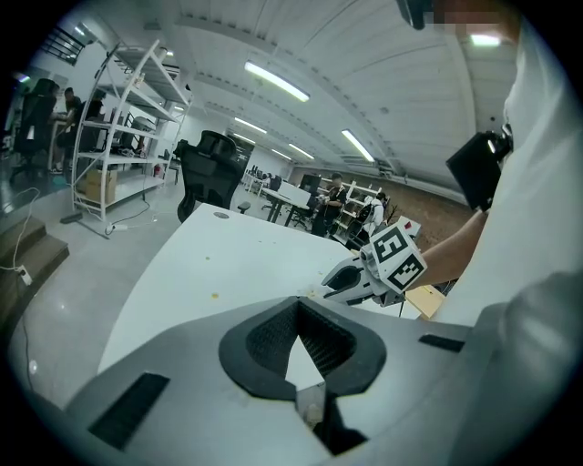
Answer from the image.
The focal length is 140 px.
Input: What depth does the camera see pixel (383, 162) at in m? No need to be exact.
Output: The camera is 3.4 meters from pixel (383, 162).
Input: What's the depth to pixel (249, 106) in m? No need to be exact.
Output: Roughly 3.2 meters from the viewpoint.
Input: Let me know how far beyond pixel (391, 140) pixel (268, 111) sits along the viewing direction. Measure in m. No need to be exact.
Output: 0.9 meters farther.
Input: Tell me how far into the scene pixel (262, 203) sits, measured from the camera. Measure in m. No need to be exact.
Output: Maybe 4.7 meters.
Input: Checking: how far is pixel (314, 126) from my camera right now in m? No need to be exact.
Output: Close to 3.4 meters.
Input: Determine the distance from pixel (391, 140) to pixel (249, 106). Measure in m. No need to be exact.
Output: Roughly 4.0 meters.
